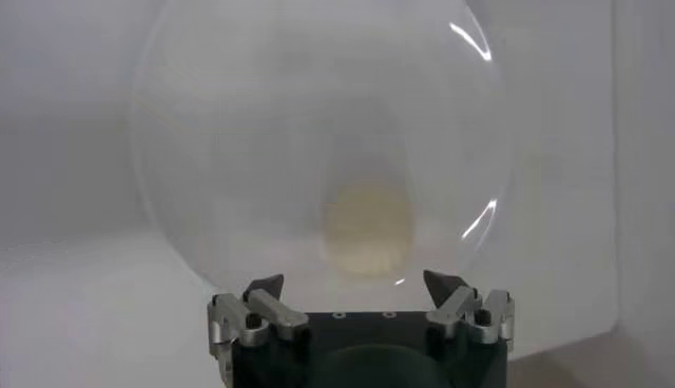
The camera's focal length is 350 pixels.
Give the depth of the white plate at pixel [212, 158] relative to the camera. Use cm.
It's 26.7cm away.
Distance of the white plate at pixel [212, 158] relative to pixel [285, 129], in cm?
My estimate is 6.2cm.
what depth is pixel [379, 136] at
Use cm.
30.8cm from the camera.
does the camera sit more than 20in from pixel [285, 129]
No.
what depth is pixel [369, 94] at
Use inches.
12.0in.
